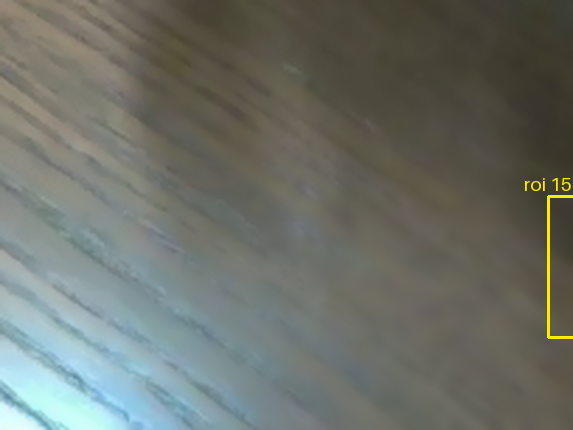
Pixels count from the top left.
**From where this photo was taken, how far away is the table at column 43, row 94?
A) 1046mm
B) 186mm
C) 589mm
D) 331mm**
B

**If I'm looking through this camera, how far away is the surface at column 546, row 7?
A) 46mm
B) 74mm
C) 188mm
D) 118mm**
C

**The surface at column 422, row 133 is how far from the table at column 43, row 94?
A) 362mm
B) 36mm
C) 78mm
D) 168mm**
C

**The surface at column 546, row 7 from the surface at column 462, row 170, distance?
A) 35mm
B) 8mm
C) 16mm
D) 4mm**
A

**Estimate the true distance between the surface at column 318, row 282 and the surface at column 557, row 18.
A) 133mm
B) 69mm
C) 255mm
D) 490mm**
B

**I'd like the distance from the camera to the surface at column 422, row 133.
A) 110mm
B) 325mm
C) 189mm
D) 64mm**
C

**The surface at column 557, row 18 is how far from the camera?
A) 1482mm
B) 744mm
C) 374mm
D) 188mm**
D

